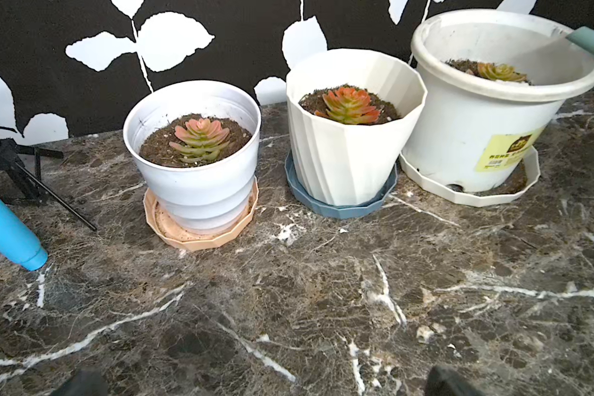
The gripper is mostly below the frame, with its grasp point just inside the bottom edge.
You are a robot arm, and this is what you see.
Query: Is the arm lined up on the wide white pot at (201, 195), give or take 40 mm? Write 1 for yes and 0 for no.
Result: 0
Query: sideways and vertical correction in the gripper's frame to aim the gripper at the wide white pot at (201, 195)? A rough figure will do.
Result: left: 56 mm, down: 46 mm
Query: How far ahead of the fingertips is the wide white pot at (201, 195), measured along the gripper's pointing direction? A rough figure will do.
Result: 207 mm
